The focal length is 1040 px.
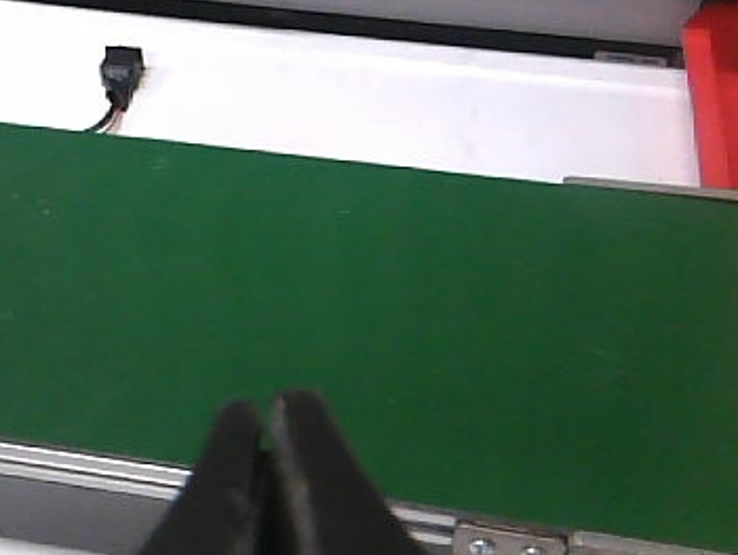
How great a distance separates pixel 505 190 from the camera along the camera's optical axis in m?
0.416

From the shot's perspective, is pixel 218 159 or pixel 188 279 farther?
pixel 218 159

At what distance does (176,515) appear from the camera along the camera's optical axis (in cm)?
8.7

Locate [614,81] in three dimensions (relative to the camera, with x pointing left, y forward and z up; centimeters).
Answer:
(-13.2, 57.2, 10.6)

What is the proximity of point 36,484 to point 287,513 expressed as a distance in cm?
28.4

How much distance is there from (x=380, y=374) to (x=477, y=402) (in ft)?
0.109

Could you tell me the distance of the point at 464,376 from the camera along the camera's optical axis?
36.2 cm

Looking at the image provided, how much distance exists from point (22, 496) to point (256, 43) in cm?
31.2

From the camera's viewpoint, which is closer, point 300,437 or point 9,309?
point 300,437

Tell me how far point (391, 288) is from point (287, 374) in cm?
5.3

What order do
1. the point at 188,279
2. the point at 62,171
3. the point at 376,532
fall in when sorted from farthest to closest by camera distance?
the point at 62,171
the point at 188,279
the point at 376,532

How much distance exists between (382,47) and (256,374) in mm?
283

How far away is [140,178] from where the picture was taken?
0.412 m

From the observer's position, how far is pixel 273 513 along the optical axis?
91mm

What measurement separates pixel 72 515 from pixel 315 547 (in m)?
0.305

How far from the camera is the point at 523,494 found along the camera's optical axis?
0.336 meters

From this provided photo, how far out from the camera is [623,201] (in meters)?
0.416

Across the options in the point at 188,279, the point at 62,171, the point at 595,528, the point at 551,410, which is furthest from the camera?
the point at 62,171

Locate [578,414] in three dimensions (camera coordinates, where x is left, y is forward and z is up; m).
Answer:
(-0.068, 0.355, -0.044)

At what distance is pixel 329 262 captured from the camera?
1.278 feet

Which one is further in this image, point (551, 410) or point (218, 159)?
point (218, 159)

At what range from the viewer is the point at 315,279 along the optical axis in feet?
1.260

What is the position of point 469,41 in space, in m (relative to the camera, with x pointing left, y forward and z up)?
(-0.058, 0.600, 0.136)
